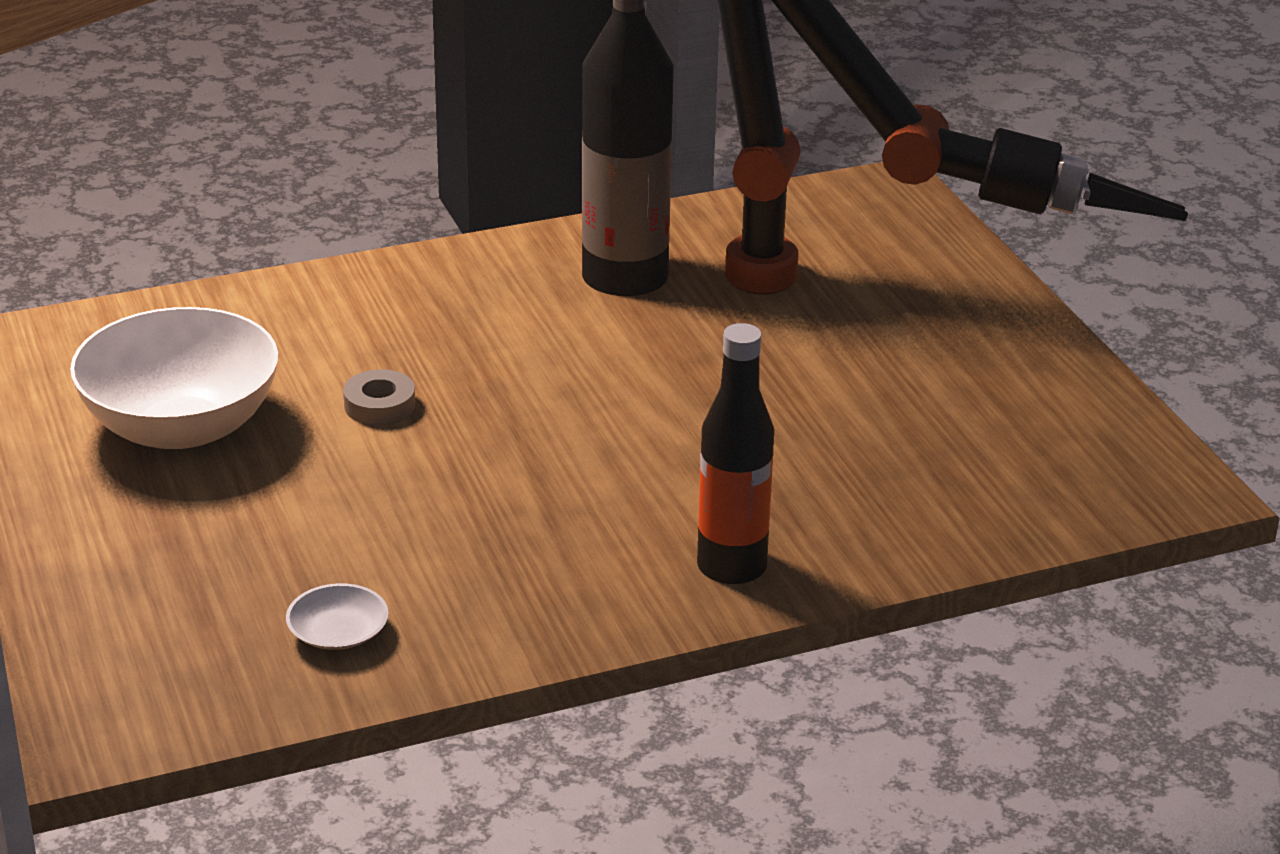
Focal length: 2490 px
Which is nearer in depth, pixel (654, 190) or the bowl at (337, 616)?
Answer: The bowl at (337, 616) is in front.
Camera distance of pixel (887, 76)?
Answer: Its depth is about 2.36 m.
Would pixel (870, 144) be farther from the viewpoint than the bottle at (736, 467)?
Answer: Yes.
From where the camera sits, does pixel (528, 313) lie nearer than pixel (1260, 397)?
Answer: Yes.
